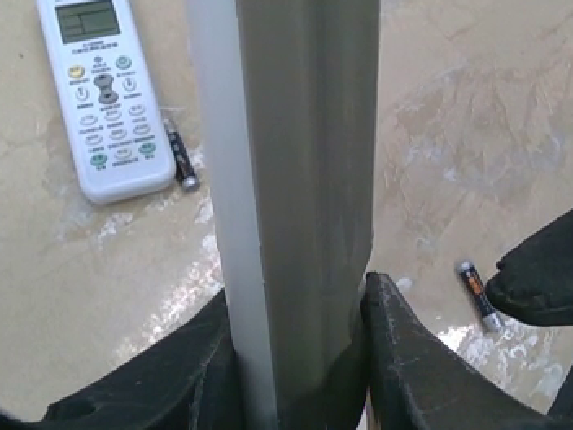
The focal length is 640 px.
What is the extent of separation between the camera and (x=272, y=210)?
3.16 inches

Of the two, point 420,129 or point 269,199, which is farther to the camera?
point 420,129

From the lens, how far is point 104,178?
13.22 inches

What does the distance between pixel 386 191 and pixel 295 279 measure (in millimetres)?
296

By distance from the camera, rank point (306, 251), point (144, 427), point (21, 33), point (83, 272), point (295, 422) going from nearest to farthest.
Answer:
point (144, 427) < point (306, 251) < point (295, 422) < point (83, 272) < point (21, 33)

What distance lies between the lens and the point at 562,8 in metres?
0.441

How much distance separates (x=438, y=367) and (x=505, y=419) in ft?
0.066

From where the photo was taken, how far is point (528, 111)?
0.409 m

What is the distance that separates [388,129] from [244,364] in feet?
1.010

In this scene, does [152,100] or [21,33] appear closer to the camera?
[152,100]

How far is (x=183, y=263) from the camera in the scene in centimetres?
34.9

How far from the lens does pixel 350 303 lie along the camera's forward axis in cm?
10.0

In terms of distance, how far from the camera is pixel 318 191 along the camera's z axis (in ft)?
0.263

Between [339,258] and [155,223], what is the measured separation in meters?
0.274

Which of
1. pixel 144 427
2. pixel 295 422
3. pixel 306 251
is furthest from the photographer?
pixel 295 422

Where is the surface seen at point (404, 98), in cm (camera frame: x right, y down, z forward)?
(7.6, -7.5, 39.9)

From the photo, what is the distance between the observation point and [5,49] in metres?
0.373

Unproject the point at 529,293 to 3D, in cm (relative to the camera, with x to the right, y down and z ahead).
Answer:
(3.8, 1.2, 9.7)

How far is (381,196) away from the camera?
375 millimetres

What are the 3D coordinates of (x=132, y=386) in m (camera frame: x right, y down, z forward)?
(-0.019, 0.022, 0.085)

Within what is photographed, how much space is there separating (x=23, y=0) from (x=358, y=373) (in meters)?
0.354

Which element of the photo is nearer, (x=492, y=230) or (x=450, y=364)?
(x=450, y=364)

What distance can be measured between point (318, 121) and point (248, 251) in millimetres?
21
